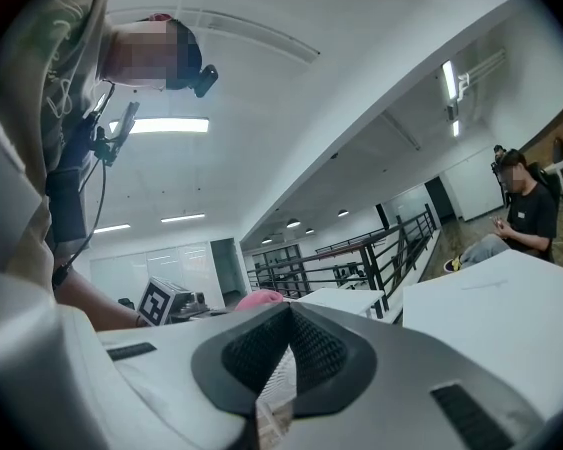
(1) which is nearer, the spot at pixel [275, 168] or the spot at pixel [384, 177]
Solution: the spot at pixel [275, 168]
(2) So how far away from us is the spot at pixel [161, 246] in this picture? Round it. Write numbers in words.
Solution: four hundred eleven centimetres
(3) the spot at pixel [393, 111] further from lens than the spot at pixel [220, 204]
Solution: no
(4) Tell me the distance from the viewpoint to the spot at pixel [340, 223]. Round it. Write numbers in words.
Solution: seven hundred fifty-seven centimetres
